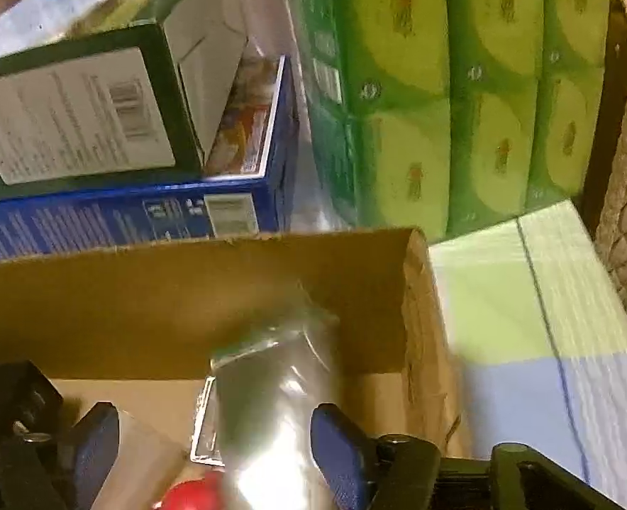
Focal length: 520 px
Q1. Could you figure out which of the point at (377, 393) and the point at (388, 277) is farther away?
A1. The point at (377, 393)

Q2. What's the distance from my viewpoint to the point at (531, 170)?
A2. 417 mm

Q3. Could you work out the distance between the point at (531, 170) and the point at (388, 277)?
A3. 218 mm

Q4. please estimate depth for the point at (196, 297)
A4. 286 mm

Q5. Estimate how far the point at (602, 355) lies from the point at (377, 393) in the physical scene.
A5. 169 mm

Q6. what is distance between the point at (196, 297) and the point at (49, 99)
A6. 172 mm

